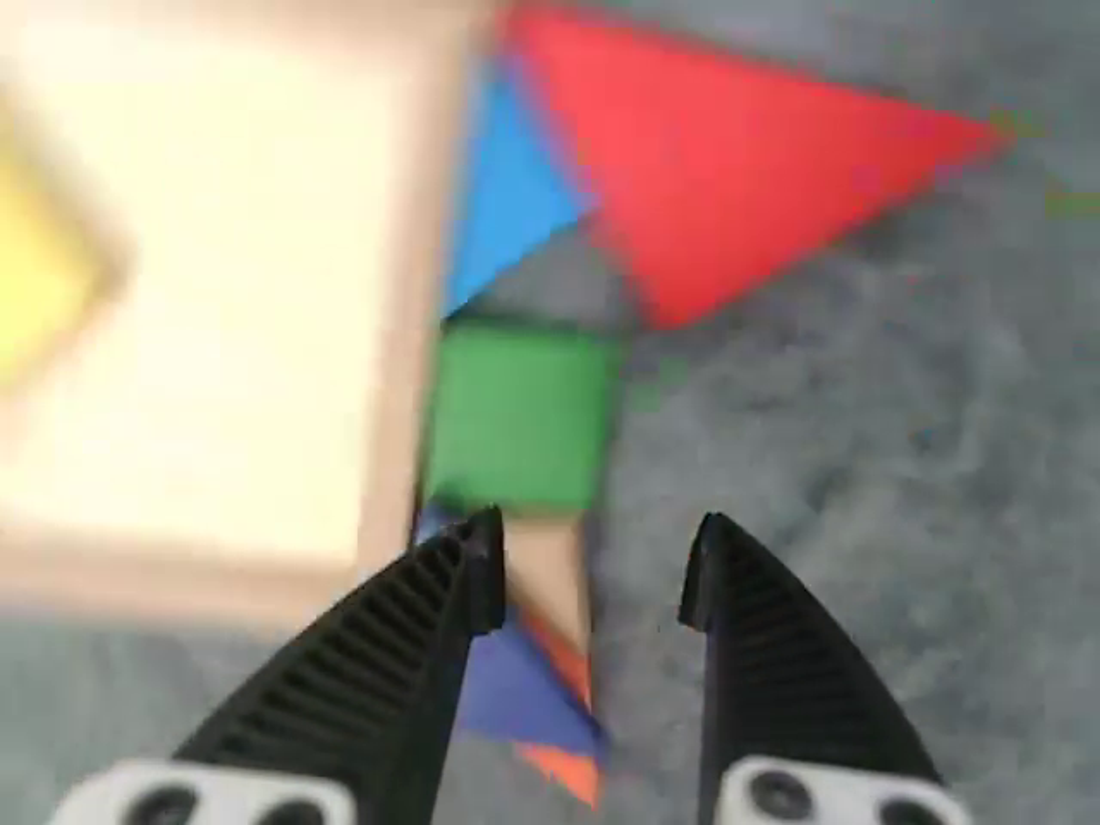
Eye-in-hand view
Suppose the green square near (525, 396) and the red triangle near (727, 164) swapped spots. In the image, which side of the green square near (525, 396) would the red triangle near (727, 164) then be on: left or right?
A: right
B: left

B

Dragging a cursor across the photo from the right edge to the left edge, which would it pass first, the red triangle near (727, 164) or the blue triangle near (521, 196)?
A: the red triangle
B: the blue triangle

A

If pixels are streamed from the bottom row upward, does the red triangle near (727, 164) arrive after the green square near (525, 396)?
A: yes
B: no

A

